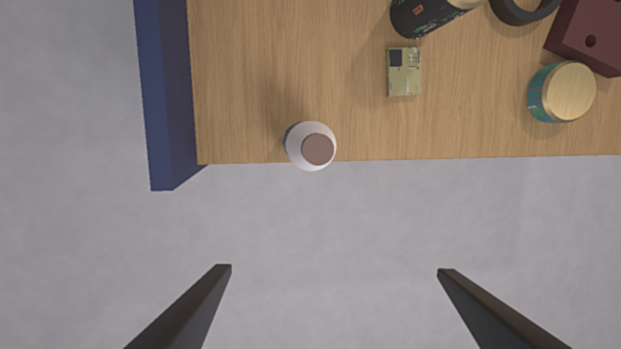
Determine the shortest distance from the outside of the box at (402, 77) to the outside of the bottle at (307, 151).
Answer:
0.106 m
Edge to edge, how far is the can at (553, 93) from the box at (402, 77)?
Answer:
0.168 m
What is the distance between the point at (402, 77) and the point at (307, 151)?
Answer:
0.212 m
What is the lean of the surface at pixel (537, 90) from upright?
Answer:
0 deg
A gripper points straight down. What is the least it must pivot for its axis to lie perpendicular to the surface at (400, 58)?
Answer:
0 deg
